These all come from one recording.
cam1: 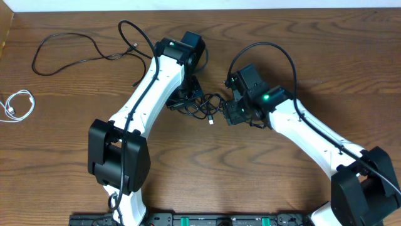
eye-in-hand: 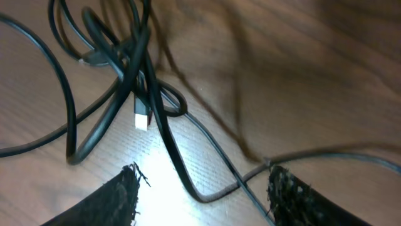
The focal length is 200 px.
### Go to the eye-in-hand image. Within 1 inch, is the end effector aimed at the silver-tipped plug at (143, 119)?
No.

